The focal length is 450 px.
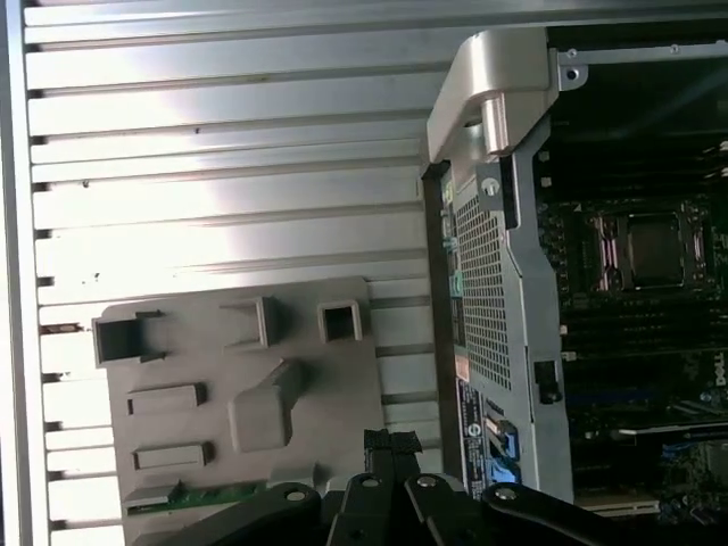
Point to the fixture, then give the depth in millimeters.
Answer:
(307, 375), 365 millimeters

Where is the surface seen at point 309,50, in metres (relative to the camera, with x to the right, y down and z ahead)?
(-0.044, -0.195, 0.381)

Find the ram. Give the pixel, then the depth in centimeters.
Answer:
[212,493], 35.3 centimeters

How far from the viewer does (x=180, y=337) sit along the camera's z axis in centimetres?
36.3

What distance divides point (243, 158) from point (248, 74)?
73 mm

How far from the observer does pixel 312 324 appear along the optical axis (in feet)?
1.20

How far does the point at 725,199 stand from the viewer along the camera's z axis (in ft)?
1.20

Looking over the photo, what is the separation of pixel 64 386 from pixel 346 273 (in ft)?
0.82

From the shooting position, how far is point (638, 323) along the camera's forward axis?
1.175ft

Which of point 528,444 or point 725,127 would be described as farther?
point 725,127

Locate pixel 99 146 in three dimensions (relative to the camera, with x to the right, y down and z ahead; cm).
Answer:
(-22.2, -11.3, 37.7)

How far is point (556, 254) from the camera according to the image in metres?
0.36

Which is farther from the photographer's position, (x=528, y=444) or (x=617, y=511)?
(x=617, y=511)

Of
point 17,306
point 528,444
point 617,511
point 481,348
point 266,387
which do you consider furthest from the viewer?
point 17,306

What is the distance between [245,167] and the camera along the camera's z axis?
14.85 inches

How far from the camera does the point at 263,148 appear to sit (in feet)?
1.24

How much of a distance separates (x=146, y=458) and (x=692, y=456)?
43.4 cm

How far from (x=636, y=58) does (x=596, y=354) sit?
0.23 m

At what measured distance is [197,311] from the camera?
36.5 centimetres
